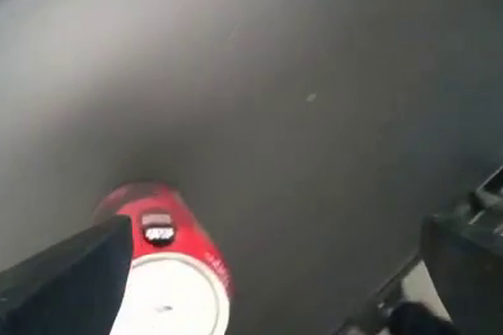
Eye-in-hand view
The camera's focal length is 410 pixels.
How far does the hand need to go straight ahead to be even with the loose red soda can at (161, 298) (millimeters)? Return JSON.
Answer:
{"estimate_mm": 28}
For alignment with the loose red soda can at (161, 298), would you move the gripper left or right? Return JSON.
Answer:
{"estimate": "left"}
